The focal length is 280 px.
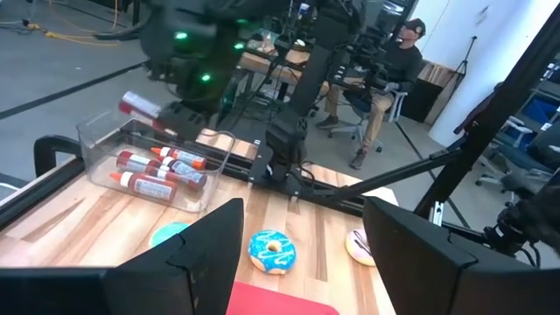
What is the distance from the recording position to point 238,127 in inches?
96.27

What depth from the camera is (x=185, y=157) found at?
2.004ft

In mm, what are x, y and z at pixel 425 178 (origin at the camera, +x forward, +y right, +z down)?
(2962, 1510, 195)

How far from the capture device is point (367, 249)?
55.9 cm

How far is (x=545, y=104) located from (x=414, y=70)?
2.027 metres

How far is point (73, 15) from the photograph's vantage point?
4222 millimetres

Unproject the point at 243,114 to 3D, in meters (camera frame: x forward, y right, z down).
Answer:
(2.672, -0.359, -0.434)

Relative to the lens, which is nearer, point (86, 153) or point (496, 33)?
point (86, 153)

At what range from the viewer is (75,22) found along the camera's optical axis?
156.95 inches

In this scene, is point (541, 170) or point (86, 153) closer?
point (86, 153)

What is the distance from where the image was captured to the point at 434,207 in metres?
0.648

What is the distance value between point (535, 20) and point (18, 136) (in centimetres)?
502.3

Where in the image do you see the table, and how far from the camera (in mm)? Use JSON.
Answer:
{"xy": [306, 285], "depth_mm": 475}

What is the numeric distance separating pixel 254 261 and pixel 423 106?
4585 mm

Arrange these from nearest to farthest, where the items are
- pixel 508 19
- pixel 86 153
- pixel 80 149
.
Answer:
1. pixel 86 153
2. pixel 80 149
3. pixel 508 19

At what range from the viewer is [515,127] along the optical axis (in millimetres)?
3332

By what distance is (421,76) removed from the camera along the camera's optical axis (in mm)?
4017

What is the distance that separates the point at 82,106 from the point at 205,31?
2.537 meters
